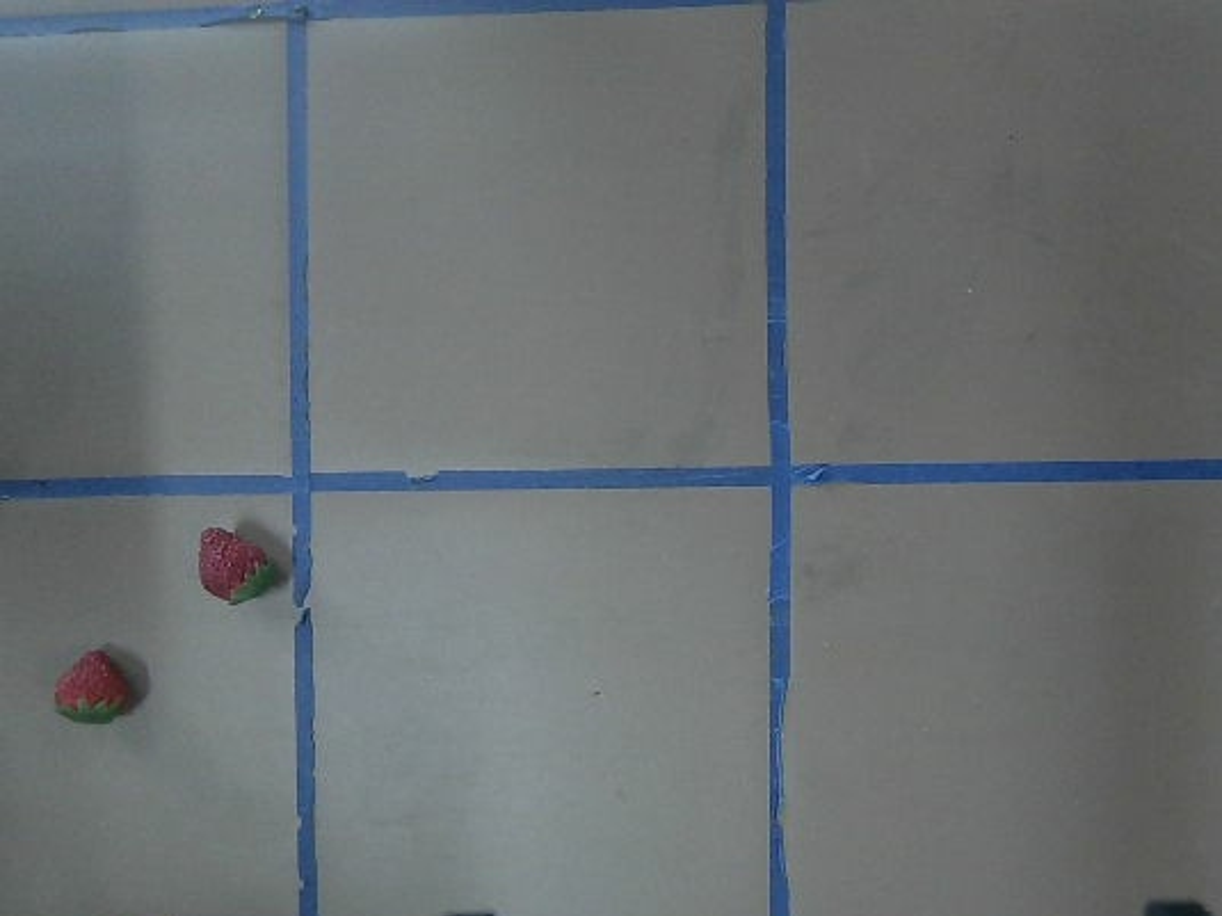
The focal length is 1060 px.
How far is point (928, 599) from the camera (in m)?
0.528
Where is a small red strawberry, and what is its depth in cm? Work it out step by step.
Position in the image: (236, 572)
Edge pixels: (199, 549), (266, 588)
Size in pixels = √((266 - 199)² + (588 - 549)²) = 78 px
True size ≈ 3.6 cm
Distance = focal length × true size / size in pixels = 1060 × 3.6 / 78 = 48.9 cm
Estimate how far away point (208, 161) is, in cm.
53.8
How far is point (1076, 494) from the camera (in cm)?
52.3
